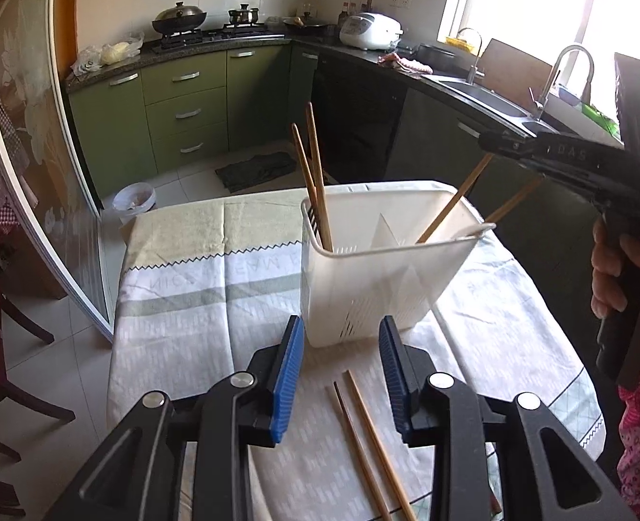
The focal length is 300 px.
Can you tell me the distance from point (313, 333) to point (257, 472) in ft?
0.493

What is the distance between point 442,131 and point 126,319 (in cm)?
106.4

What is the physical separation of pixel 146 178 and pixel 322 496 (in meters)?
1.794

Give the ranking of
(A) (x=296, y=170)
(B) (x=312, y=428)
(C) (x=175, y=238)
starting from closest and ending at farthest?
(B) (x=312, y=428), (C) (x=175, y=238), (A) (x=296, y=170)

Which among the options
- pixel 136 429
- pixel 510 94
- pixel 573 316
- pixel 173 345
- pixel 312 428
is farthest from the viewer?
pixel 510 94

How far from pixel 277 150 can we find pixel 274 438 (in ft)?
6.621

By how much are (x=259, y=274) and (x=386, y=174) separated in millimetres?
1055

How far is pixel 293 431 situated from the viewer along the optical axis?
24.8 centimetres

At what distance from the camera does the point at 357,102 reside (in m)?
1.199

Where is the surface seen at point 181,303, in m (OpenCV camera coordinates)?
(-0.168, 0.052, 0.326)

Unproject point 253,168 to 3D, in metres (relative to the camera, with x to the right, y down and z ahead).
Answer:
(-0.421, -0.566, 1.742)

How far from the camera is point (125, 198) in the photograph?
4.125ft

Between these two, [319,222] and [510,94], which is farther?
[510,94]

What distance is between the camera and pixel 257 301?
340mm

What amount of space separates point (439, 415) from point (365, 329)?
0.230m

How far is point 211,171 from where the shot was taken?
5.638ft

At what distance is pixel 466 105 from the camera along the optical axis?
79.2 centimetres

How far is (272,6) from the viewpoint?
1.520m

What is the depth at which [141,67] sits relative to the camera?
1013mm

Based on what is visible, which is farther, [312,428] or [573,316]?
[573,316]

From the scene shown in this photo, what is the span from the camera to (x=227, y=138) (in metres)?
1.653

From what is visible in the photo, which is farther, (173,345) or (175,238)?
(175,238)

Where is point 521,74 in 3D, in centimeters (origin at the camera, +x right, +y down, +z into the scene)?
(91.8, -86.5, 92.0)
